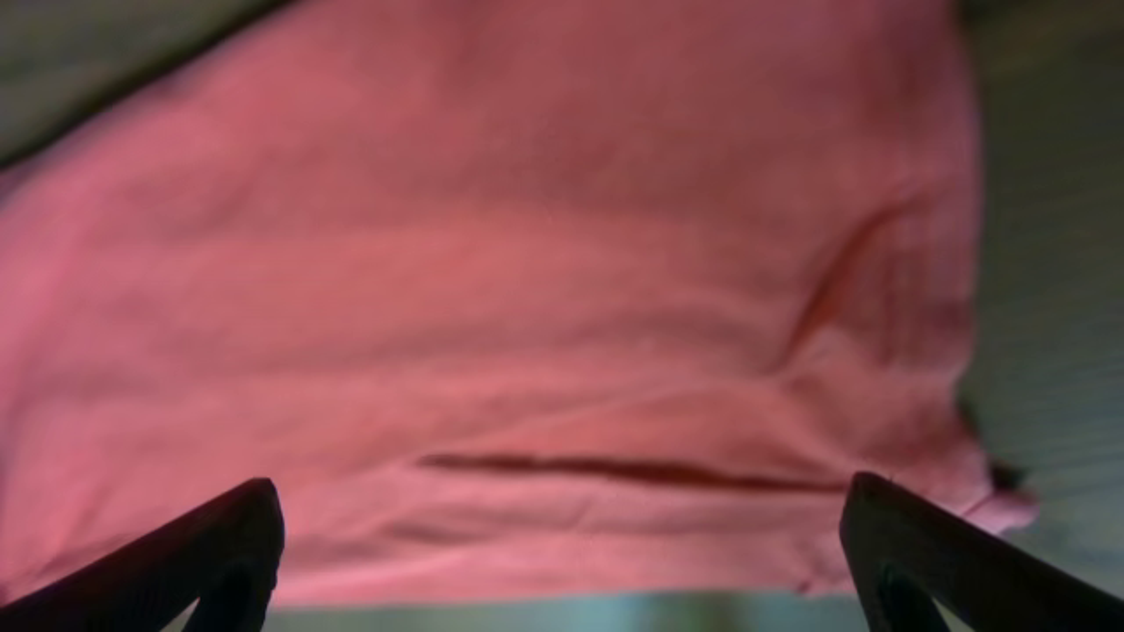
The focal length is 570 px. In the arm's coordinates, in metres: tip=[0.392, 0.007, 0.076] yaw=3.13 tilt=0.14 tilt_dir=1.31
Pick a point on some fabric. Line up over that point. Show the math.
Fabric: pixel (497, 265)
Going straight down, the gripper lands at: (569, 273)
Gap right in the picture ≈ -0.021 m
Gap up in the picture ≈ 0.002 m
Picture right, in the arm's axes = (cos(yaw), sin(yaw)) = (cos(3.13), sin(3.13)) = (-1.000, 0.012)
Picture up, in the arm's axes = (-sin(yaw), cos(yaw)) = (-0.012, -1.000)
Move = gap right × picture right + gap up × picture up = -0.021 × (-1.000, 0.012) + 0.002 × (-0.012, -1.000) = (0.021, -0.002) m
Goal = tip + move = (0.392, 0.007) + (0.021, -0.002) = (0.413, 0.005) m
Distance to move = √(0.021² + (-0.002)²) = 0.021 m
Lined up to begin with (within 0.02 m)? 0.021 ≥ 0.02, so no
